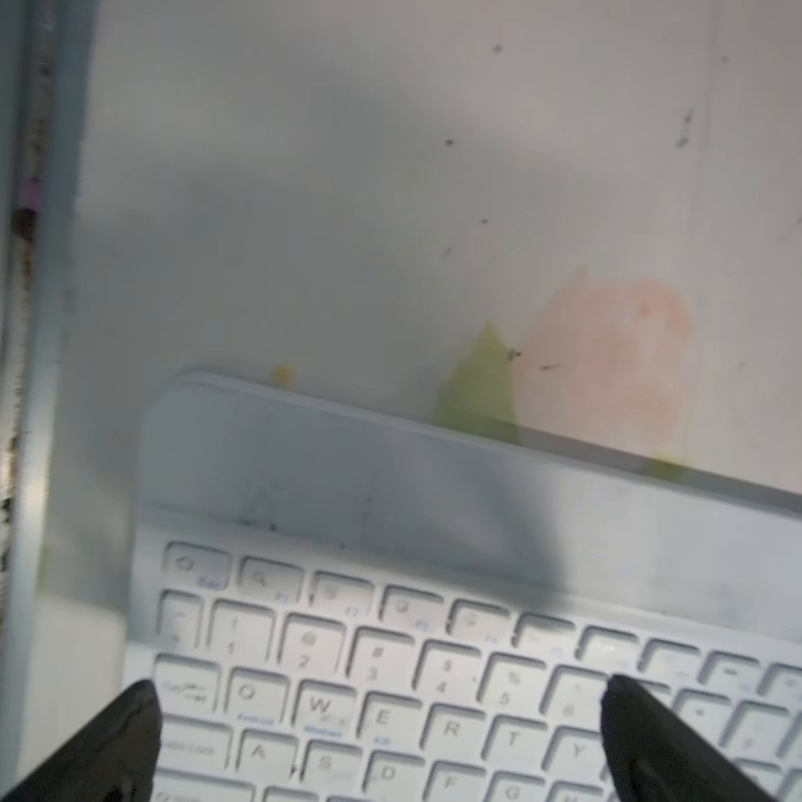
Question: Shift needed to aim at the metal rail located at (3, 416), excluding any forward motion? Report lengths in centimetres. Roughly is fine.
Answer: 13 to the left, 2 up

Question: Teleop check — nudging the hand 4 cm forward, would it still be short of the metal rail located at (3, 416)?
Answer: Yes

